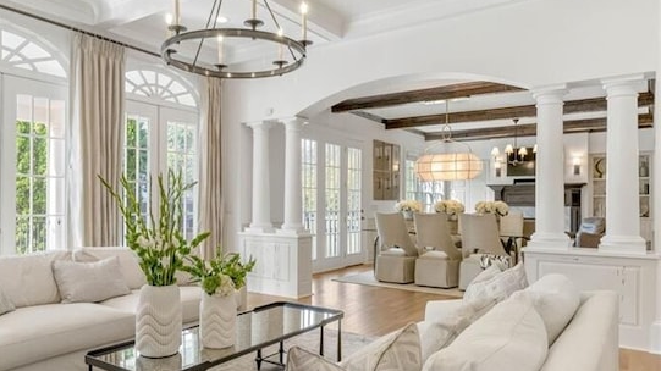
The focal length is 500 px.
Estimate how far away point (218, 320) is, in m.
2.633
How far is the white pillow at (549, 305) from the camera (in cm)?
191.5
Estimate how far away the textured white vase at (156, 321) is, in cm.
244.7
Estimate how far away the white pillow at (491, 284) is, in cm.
236.5
